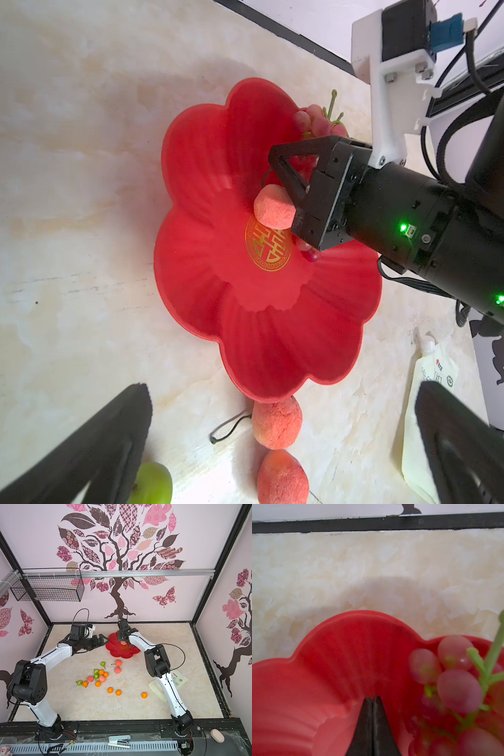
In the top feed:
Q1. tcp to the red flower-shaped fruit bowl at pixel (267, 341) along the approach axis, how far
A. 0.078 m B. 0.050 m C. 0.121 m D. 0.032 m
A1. C

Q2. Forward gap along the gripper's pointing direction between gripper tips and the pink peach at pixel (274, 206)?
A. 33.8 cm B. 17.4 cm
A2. B

